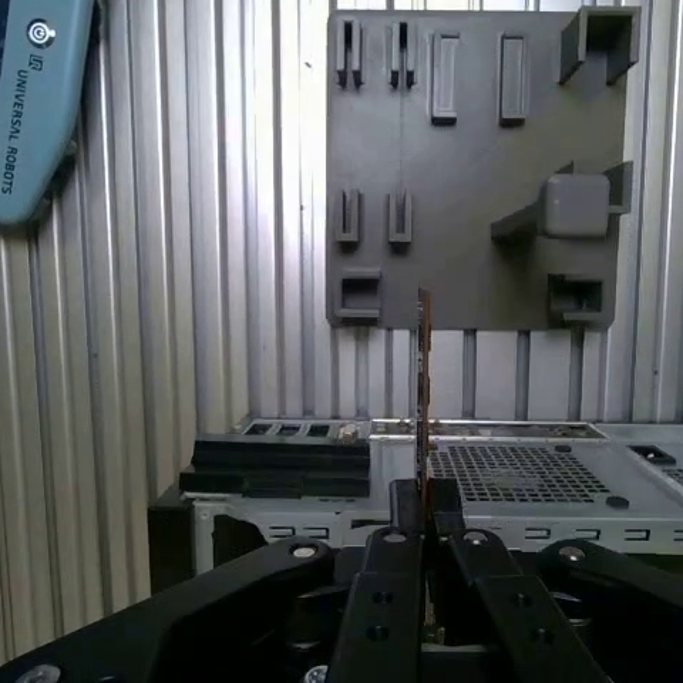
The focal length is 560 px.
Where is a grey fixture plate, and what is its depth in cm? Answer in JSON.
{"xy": [448, 155], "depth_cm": 38.9}
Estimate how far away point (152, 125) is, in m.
0.396
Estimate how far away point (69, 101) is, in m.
0.360
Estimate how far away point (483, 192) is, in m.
0.392
